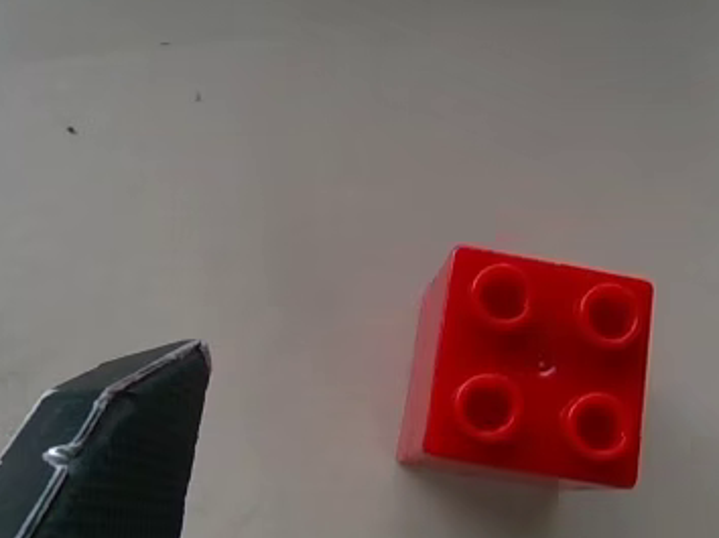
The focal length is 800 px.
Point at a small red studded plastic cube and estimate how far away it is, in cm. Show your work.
Position in the image: (533, 368)
Opposite edges: (516, 476), (544, 261)
Size in pixels = √((544 − 516)² + (476 − 261)²) = 217 px
Actual size ≈ 3.1 cm
Depth = focal length × actual size / size in pixels = 800 × 3.1 / 217 = 11.4 cm
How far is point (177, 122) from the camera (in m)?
0.147
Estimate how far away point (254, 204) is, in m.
0.144
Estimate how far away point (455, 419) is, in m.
0.110
